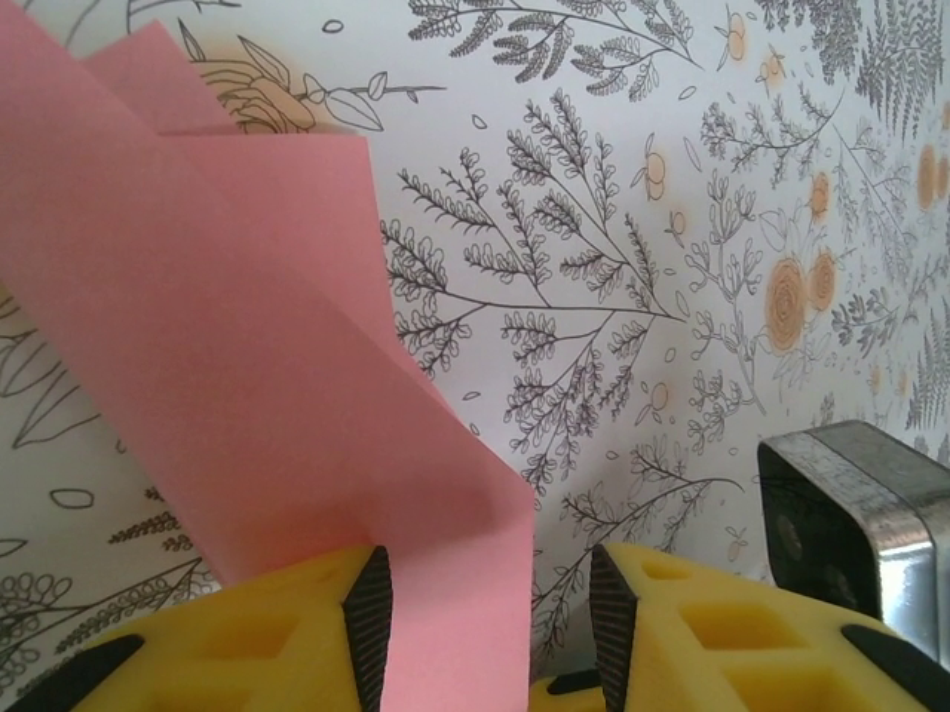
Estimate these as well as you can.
<question>What's the along-axis gap between the gripper tips and the pink paper sheet at (x=291, y=445) (cm)? Just the number.</question>
<answer>0.8</answer>
<question>For a straight-on approach to the pink paper sheet at (x=291, y=445), what lateral and vertical repositioning does the gripper need first (cm)? Just the number. Count right and up as positive.</question>
<answer>(-3.2, +1.8)</answer>
